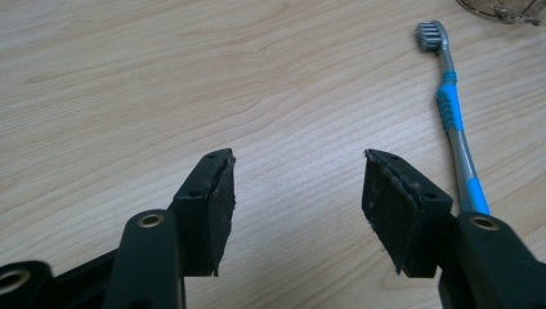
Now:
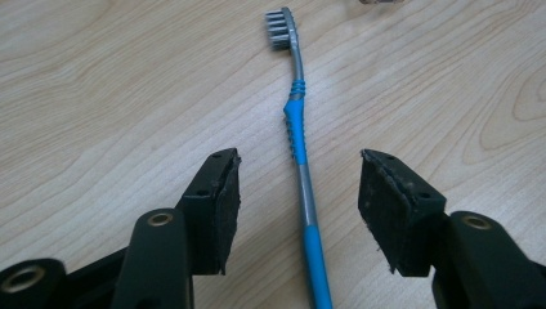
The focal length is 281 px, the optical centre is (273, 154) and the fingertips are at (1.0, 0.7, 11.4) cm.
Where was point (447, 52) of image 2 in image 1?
out of view
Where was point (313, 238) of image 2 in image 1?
[476, 188]
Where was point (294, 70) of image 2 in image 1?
[443, 65]
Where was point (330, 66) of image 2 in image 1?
[473, 69]
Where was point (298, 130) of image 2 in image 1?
[455, 105]
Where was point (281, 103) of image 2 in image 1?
[431, 89]
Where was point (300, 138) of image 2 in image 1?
[457, 111]
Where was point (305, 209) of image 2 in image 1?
[467, 164]
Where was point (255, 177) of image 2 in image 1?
[410, 139]
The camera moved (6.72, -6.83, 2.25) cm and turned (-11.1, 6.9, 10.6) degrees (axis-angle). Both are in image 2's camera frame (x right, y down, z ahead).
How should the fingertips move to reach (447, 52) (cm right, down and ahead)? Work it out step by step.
Same point in image 1: out of view, so can't triangulate
Depth by eye ≈ 17.8 cm
Right of the camera ≈ 11.2 cm
Down from the camera ≈ -6.6 cm
From the fingertips = (right, down, depth) - fingertips = (11.2, -6.6, 17.8) - (1.0, 0.7, 11.4) = (10.2, -7.3, 6.4) cm
Between the fingers? no
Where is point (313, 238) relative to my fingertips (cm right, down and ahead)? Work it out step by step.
Same point in image 1: (476, 188)
Lens distortion: small
With the camera's turn undone = (476, 188) rotated by (11.1, -6.9, -10.6) degrees = (427, 101)
Disparity in y = 101 - 238 = -137 px
Pixels from centre = 101 - 154 = -53 px
Depth = (focal length · move down - pixels from centre · move ahead) / disparity = (281 · (-6.83) - (-53) · 2.25) / (-137) = (-1919.23 - (-119.25)) / (-137) = -1799.98 / (-137) = 13.1 cm
Right of the camera = (x - centre x) · depth / focal length = (313 - 273) · 13.1 / 281 = 1.9 cm
Down from the camera = (y - centre y) · depth / focal length = (238 - 154) · 13.1 / 281 = 3.9 cm
From the fingertips = (right, down, depth) - fingertips = (1.9, 3.9, 13.1) - (1.0, 0.7, 11.4) = (0.9, 3.2, 1.7) cm
Between the fingers? no
